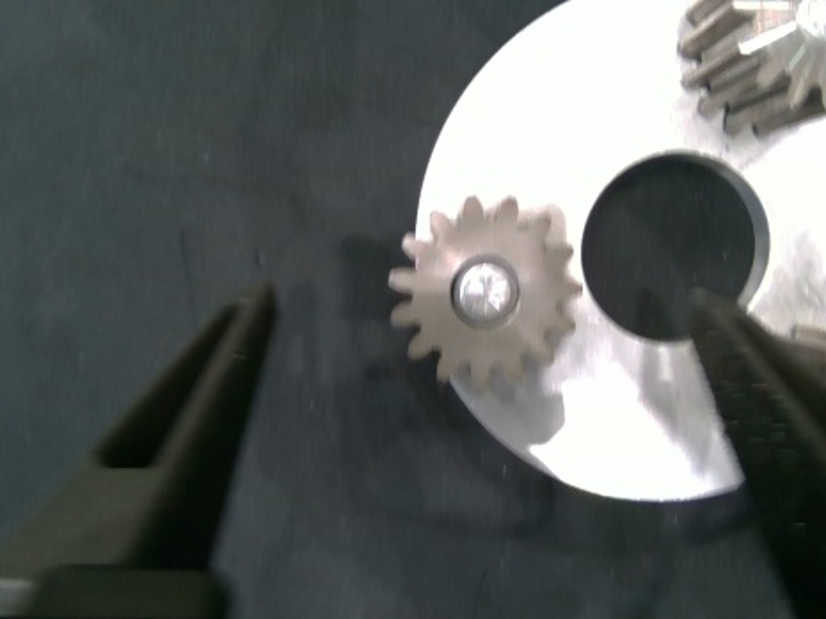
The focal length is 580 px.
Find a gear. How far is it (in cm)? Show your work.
Location: (491, 287)
Endpoints: (418, 326), (569, 247)
Span in the image = √((569 − 418)² + (326 − 247)²) = 170 px
Real span ≈ 3.8 cm
Distance = focal length × real span ÷ span in the image = 580 × 3.8 ÷ 170 = 13.0 cm
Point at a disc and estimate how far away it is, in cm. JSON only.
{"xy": [578, 107], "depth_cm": 14.7}
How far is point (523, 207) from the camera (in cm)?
15.0
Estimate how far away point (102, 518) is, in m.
0.070
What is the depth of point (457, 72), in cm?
15.3
